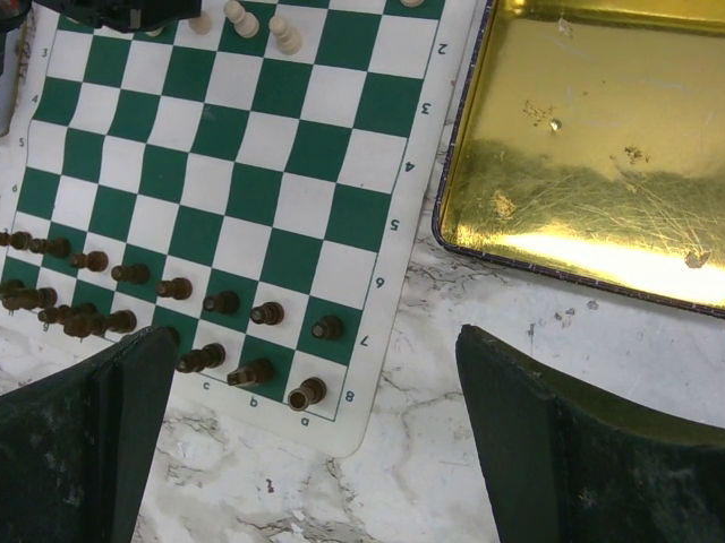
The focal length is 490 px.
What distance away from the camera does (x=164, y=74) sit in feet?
1.139

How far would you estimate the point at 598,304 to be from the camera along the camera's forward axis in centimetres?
28.2

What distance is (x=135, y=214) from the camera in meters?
0.350

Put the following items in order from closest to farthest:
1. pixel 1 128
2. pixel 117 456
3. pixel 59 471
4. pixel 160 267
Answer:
pixel 59 471, pixel 117 456, pixel 160 267, pixel 1 128

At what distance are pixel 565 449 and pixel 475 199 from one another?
0.739ft

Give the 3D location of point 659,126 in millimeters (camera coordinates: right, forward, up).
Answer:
(159, 273, 78)

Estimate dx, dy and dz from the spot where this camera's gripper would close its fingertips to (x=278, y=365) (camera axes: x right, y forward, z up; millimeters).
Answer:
(-41, 174, -43)

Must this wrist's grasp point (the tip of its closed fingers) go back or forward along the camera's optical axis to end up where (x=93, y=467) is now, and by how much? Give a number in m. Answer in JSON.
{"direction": "back", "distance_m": 0.052}

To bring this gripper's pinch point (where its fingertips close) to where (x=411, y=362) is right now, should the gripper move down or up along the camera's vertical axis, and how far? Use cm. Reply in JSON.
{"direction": "down", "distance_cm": 3.6}

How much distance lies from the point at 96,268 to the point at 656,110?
373 mm

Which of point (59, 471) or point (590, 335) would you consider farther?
point (590, 335)

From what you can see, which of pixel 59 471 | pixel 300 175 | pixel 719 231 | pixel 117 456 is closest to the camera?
pixel 59 471

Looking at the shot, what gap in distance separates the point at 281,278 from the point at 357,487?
0.142 meters

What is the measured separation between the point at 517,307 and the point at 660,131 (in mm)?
120

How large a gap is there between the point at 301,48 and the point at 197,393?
0.806 ft

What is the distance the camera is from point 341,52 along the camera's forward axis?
31.7 cm

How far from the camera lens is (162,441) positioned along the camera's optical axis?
34.3 cm

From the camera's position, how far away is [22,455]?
74 mm

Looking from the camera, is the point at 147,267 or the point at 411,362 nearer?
the point at 411,362

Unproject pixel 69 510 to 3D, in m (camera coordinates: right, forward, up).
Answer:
(-0.055, 0.088, -0.045)

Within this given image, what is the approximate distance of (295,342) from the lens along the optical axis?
1.051ft

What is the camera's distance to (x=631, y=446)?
2.55 inches

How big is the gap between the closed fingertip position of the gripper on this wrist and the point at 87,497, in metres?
0.072

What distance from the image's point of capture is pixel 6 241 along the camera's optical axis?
1.166 feet

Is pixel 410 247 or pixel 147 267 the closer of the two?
pixel 410 247

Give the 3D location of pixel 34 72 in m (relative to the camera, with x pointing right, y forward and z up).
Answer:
(-0.263, 0.375, 0.160)

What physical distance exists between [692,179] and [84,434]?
0.300m
